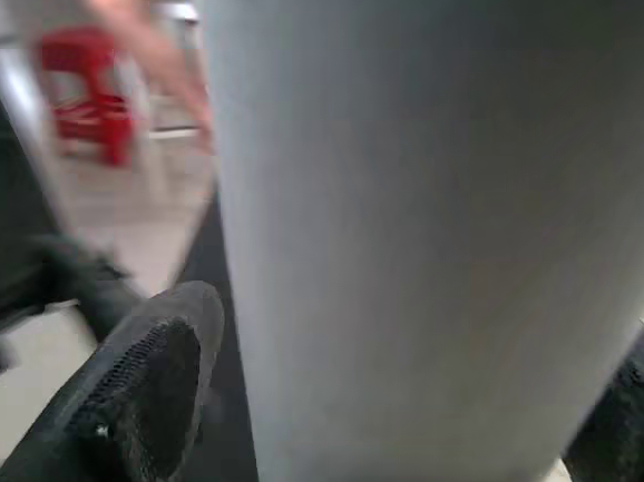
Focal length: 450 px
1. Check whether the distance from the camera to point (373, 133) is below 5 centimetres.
yes
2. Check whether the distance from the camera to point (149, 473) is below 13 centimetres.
yes
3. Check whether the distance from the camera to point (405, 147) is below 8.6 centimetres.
yes
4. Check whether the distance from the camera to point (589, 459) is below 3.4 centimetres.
no
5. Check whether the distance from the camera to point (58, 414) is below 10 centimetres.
yes
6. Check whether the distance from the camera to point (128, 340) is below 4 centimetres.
no
